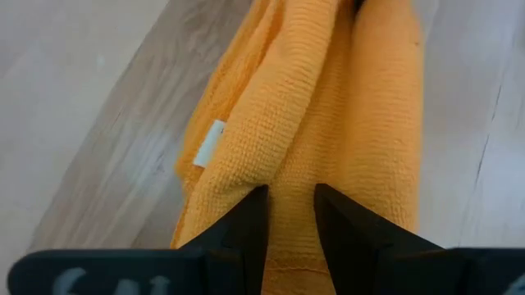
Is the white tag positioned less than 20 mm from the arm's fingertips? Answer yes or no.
No.

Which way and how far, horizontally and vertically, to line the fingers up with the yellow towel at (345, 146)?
Right 22 mm, then up 21 mm.

